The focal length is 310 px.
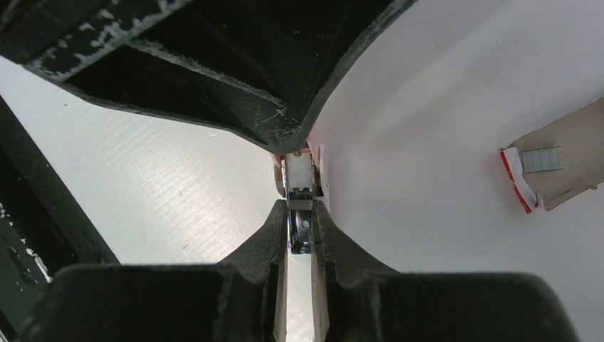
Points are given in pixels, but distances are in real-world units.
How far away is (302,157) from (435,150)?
0.265 ft

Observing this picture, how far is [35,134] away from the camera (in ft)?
0.636

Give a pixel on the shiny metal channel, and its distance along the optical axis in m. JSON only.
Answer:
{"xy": [301, 239], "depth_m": 0.147}

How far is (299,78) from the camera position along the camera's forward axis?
0.266 ft

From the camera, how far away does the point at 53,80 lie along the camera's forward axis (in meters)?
0.057

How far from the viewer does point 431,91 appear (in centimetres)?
17.4

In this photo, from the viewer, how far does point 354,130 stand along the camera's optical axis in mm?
177

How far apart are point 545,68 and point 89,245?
0.297 meters

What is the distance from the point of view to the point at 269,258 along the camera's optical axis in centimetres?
8.0

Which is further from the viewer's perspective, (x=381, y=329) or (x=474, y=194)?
(x=474, y=194)

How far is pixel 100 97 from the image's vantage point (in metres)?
0.065

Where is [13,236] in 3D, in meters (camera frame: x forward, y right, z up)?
(0.192, -0.184, -0.041)

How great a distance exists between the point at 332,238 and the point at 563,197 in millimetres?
144

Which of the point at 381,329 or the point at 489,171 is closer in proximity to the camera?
the point at 381,329

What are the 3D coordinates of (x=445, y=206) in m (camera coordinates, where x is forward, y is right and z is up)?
(0.172, 0.080, -0.020)

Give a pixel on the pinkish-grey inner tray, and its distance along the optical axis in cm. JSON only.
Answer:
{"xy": [570, 142], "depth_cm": 16.2}

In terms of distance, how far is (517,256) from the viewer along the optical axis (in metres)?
0.169

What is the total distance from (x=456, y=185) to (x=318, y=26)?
5.54 inches

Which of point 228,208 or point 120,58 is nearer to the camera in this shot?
point 120,58
